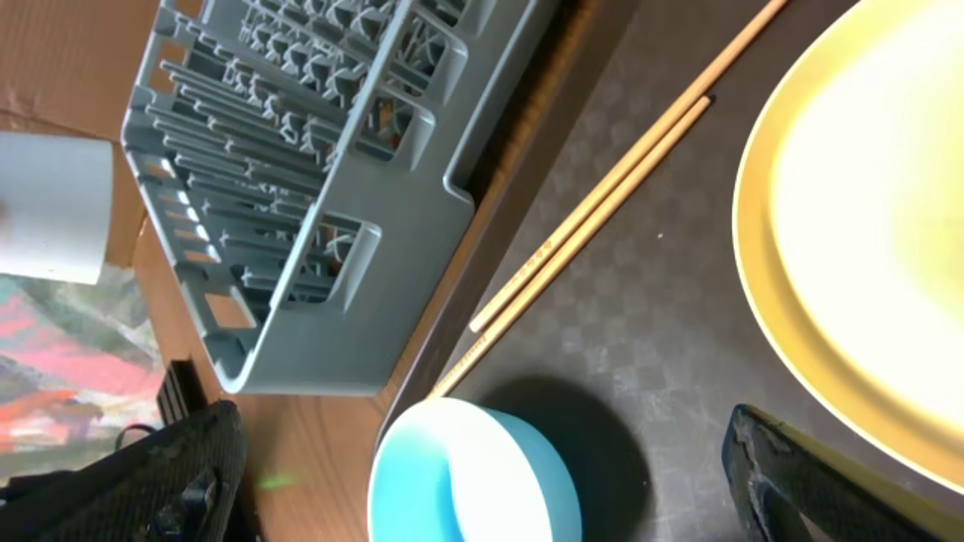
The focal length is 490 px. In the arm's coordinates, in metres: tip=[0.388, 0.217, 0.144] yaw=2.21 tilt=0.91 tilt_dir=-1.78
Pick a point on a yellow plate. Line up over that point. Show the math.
Yellow plate: pixel (848, 202)
Spot straight below the gripper: (708, 407)
Offset right in the picture ≈ 0.058 m
Offset up in the picture ≈ 0.078 m
Picture right, in the arm's axes = (cos(yaw), sin(yaw)) = (cos(2.21), sin(2.21)) = (-0.597, 0.803)
Picture up, in the arm's axes = (-sin(yaw), cos(yaw)) = (-0.803, -0.597)
Move = offset right · picture right + offset up · picture up = 0.058 · (-0.597, 0.803) + 0.078 · (-0.803, -0.597) = (-0.097, 0.000) m
Goal = tip + move = (0.388, 0.217) + (-0.097, 0.000) = (0.291, 0.217) m
Distance to move = √((-0.097)² + 0.000²) = 0.097 m
Lined up to begin with (within 0.02 m)? 0.097 ≥ 0.02, so no
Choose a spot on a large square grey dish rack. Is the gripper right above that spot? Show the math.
Large square grey dish rack: pixel (306, 140)
Spot straight below the gripper: (708, 407)
Offset right in the picture ≈ -0.313 m
Offset up in the picture ≈ 0.214 m
Picture right, in the arm's axes = (cos(yaw), sin(yaw)) = (cos(2.21), sin(2.21)) = (-0.597, 0.803)
Picture up, in the arm's axes = (-sin(yaw), cos(yaw)) = (-0.803, -0.597)
Move = offset right · picture right + offset up · picture up = -0.313 · (-0.597, 0.803) + 0.214 · (-0.803, -0.597) = (0.015, -0.379) m
Goal = tip + move = (0.388, 0.217) + (0.015, -0.379) = (0.403, -0.162) m
Distance to move = √(0.015² + (-0.379)²) = 0.379 m
Lined up (within 0.02 m)? 0.379 ≥ 0.02, so no
